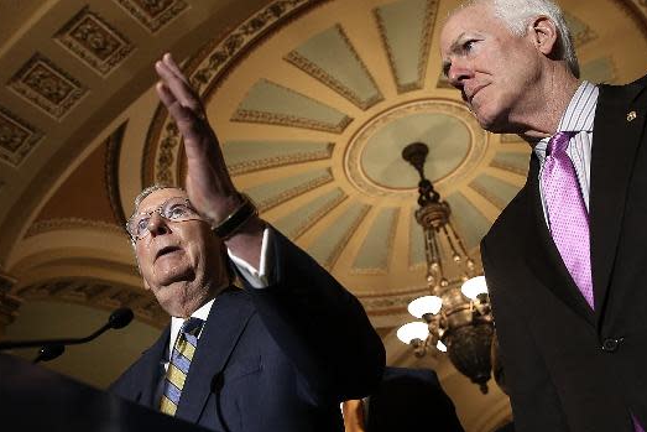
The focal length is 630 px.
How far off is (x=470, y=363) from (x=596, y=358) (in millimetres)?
4524

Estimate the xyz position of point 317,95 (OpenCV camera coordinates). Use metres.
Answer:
(-0.06, -1.16, 6.14)

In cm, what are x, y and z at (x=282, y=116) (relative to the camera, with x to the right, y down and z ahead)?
(-41, -98, 629)

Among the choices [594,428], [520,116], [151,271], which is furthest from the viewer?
[151,271]

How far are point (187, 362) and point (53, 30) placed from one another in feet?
12.2

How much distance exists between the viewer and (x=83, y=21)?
4.42 m

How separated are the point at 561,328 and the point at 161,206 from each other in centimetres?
113

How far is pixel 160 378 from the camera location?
56.4 inches

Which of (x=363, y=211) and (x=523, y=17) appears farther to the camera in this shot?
(x=363, y=211)

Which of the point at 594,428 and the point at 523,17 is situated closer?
the point at 594,428

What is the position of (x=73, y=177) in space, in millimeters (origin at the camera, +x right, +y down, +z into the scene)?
(-2302, -348, 5813)

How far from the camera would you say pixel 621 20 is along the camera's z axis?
5.49m

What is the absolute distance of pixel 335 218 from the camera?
777cm

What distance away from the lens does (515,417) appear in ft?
3.83

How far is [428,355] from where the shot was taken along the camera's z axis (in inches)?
386

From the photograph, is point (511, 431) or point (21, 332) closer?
point (511, 431)

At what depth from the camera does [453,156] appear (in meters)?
7.21

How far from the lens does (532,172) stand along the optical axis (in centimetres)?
134

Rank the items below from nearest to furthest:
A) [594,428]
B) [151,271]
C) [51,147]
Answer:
[594,428]
[151,271]
[51,147]

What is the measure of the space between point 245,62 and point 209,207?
190 inches

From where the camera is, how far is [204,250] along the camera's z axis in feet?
5.36

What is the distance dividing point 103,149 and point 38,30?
63.1 inches

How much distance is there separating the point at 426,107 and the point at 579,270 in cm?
558
